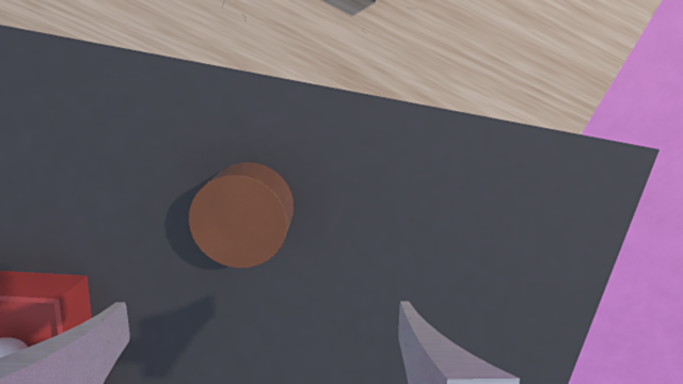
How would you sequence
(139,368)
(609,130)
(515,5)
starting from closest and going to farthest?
1. (515,5)
2. (139,368)
3. (609,130)

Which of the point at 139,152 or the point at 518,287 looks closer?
the point at 139,152

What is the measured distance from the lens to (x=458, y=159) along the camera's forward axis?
266 millimetres

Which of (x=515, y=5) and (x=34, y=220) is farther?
(x=34, y=220)

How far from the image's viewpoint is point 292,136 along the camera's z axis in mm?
263

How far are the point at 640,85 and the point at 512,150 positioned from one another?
2.705 ft

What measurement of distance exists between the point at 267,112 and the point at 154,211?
0.313ft

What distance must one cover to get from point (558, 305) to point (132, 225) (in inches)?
10.98

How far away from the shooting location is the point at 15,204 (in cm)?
27.6

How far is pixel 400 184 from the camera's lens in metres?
0.270

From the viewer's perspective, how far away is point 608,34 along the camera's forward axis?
246mm

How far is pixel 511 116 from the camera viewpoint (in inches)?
10.20

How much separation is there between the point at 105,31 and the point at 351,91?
141mm

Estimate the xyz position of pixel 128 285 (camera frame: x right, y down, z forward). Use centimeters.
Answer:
(-13.9, 6.1, 29.1)

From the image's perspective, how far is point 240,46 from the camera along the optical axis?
249 mm

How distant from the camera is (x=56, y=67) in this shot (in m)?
0.253

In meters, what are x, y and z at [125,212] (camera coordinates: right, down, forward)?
(-0.134, 0.013, 0.277)

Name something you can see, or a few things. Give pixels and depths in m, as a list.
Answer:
- tray (42, 316): 0.295 m
- cylinder (241, 214): 0.242 m
